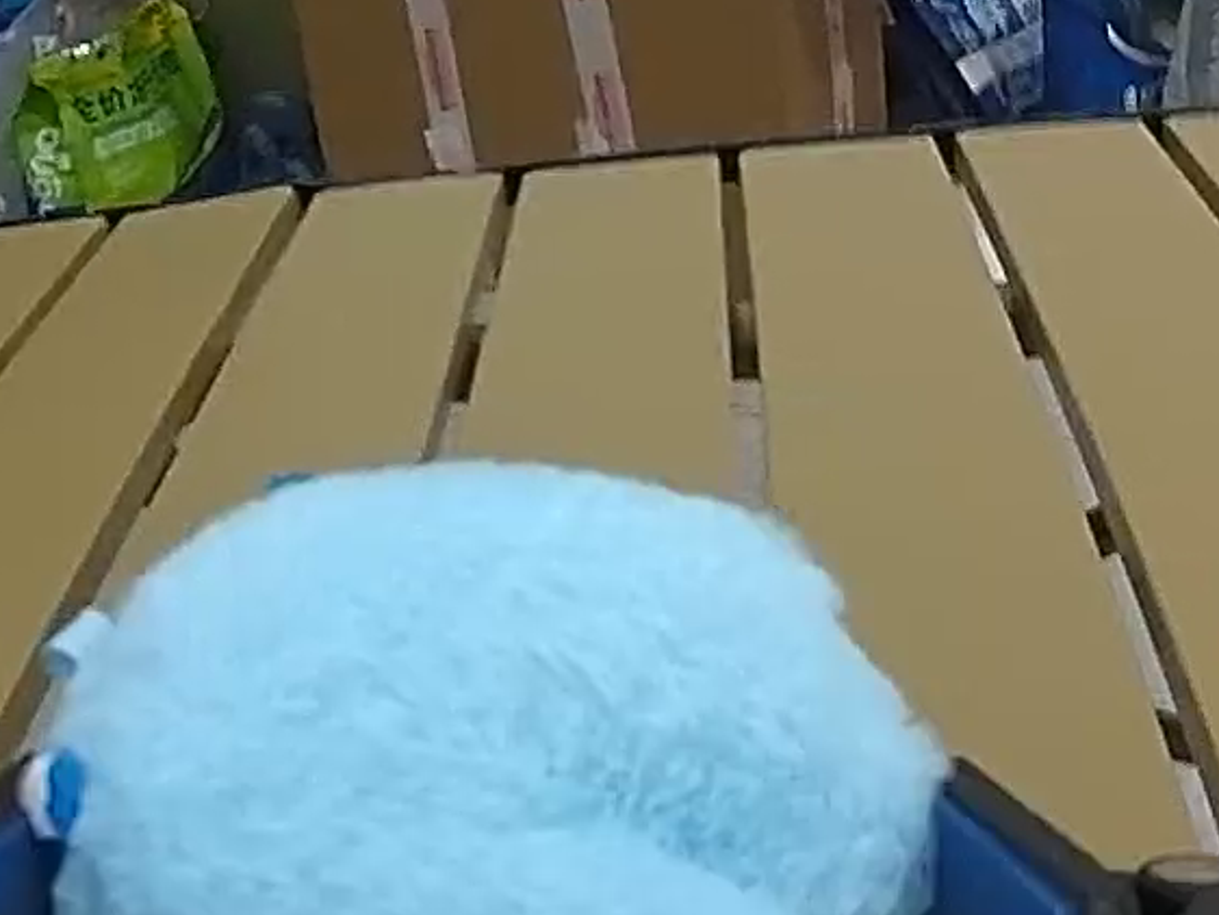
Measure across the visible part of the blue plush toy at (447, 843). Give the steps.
Physical span ≈ 6.9 cm
Opposite edges: (60, 835), (927, 854)
Span in pixels = √((927 - 60)² + (854 - 835)²) = 867 px
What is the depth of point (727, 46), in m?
1.41
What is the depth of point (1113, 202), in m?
0.38
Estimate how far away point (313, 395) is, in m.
0.35
